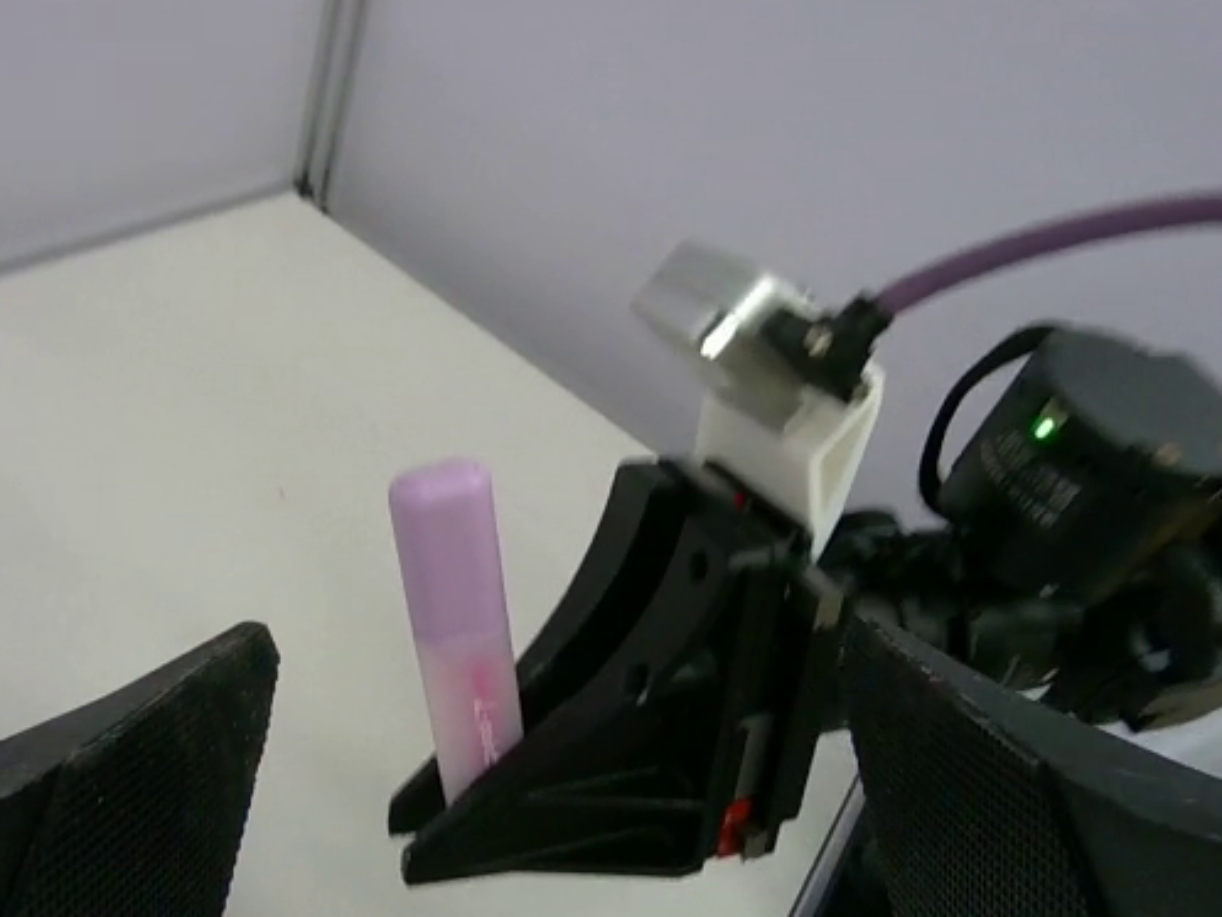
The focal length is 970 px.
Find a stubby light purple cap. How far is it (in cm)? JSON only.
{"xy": [441, 502], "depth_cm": 21.3}
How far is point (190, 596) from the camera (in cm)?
57.4
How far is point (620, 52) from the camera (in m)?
0.751
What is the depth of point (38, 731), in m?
0.101
